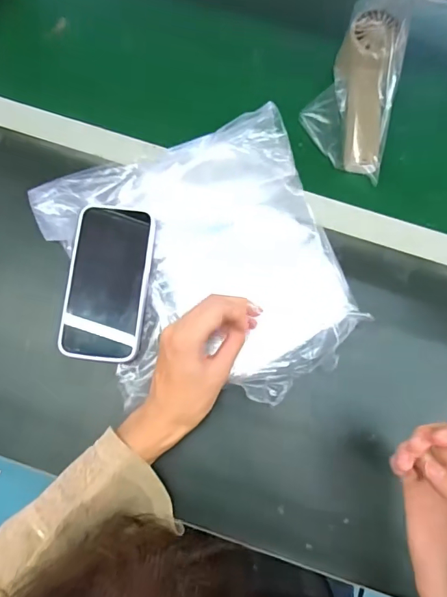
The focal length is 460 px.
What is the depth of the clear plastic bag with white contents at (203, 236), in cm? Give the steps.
Opposite edges: (166, 149), (279, 403)
Actual span ≈ 26.6 cm
Apparent span = √((279 - 166)² + (403 - 149)²) = 278 px
Depth = focal length · actual span / apparent span = 460 · 26.6 / 278 = 44.0 cm
